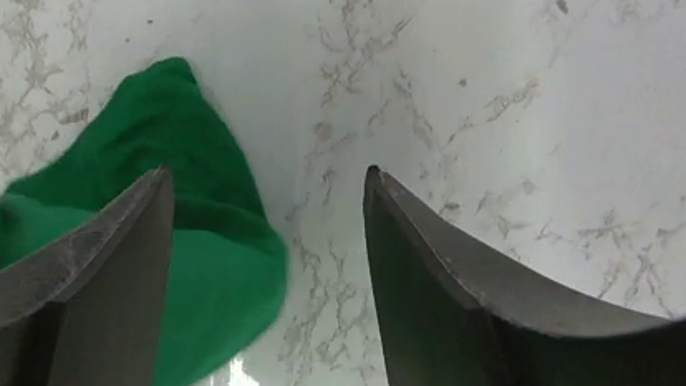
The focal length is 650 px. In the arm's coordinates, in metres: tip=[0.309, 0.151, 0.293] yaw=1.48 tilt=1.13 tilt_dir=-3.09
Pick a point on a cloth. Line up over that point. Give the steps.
Cloth: pixel (234, 229)
Going straight down, the gripper lands at: (394, 231)
Error right in the image ≈ -0.096 m
Error up in the image ≈ 0.001 m
Image right, in the arm's axes = (cos(yaw), sin(yaw)) = (cos(1.48), sin(1.48)) = (0.091, 0.996)
Image up, in the arm's axes = (-sin(yaw), cos(yaw)) = (-0.996, 0.091)
Move = error right × image right + error up × image up = -0.096 × (0.091, 0.996) + 0.001 × (-0.996, 0.091) = (-0.010, -0.096) m
Goal = tip + move = (0.309, 0.151) + (-0.010, -0.096) = (0.299, 0.055) m
Length of the move = √((-0.010)² + (-0.096)²) = 0.097 m
Lined up to begin with (within 0.02 m)? 0.097 ≥ 0.02, so no
